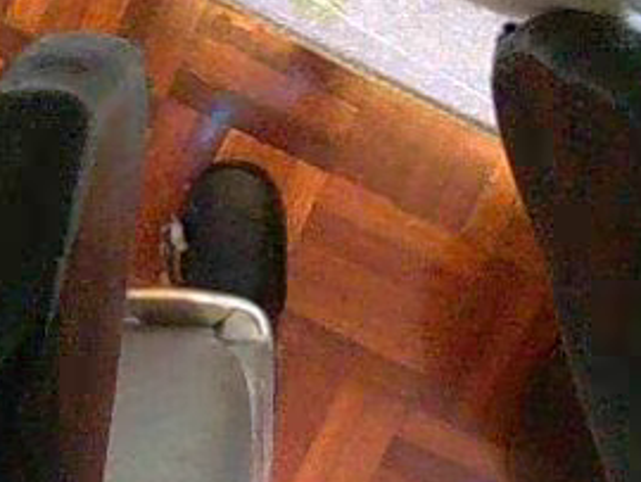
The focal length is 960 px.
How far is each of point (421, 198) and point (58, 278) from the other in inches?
24.63

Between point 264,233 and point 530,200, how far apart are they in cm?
55.1

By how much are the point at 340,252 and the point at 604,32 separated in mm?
604

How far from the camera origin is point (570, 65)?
0.272ft

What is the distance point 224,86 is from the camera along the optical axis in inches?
25.96

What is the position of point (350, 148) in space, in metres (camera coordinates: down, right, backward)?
(-0.065, 0.020, -0.670)

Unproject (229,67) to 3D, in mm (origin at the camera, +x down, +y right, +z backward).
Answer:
(-120, -63, -657)

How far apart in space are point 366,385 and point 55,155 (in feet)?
2.134

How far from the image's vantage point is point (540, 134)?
3.66 inches

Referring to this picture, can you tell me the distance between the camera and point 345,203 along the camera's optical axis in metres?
0.679

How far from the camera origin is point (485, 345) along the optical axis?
701 mm

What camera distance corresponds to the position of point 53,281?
60 mm

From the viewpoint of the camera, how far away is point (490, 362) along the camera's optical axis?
27.66 inches

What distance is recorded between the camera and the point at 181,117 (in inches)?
26.10

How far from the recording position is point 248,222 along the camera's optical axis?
64.3 centimetres

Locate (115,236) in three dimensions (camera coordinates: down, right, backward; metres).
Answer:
(0.000, -0.017, -0.077)

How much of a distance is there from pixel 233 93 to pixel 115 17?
0.096m
